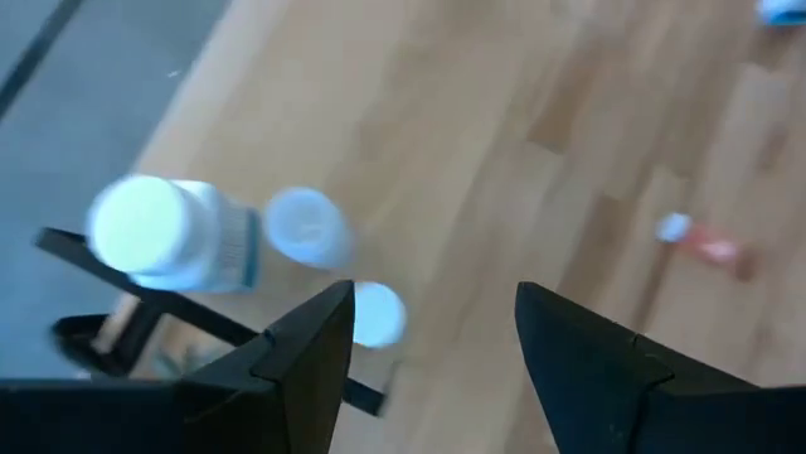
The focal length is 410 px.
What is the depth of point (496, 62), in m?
0.253
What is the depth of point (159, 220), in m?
0.159
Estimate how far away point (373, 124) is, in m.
0.250
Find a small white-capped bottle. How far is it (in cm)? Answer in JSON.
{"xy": [171, 232], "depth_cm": 15.8}
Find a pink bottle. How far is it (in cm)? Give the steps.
Pixel: (695, 238)
Edges: (661, 221), (755, 267)
Size in the image = sqrt((755 - 661)^2 + (267 - 221)^2) = 105 px
Real size: about 9.8 cm
Distance from the camera = focal length * real size / size in the image = 410 * 9.8 / 105 = 38.3 cm
